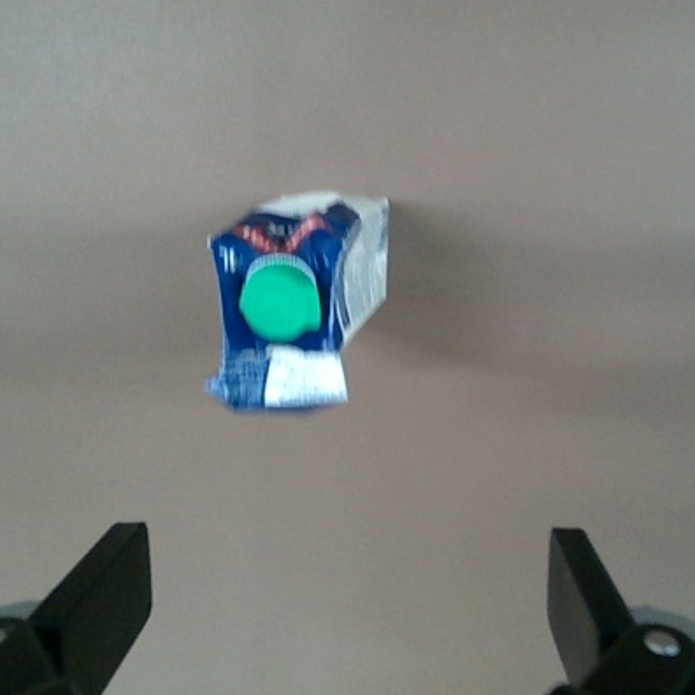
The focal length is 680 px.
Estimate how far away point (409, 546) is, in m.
0.530
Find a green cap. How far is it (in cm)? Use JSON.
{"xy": [281, 311], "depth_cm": 28.2}
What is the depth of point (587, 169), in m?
0.454
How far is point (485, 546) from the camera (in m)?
0.527
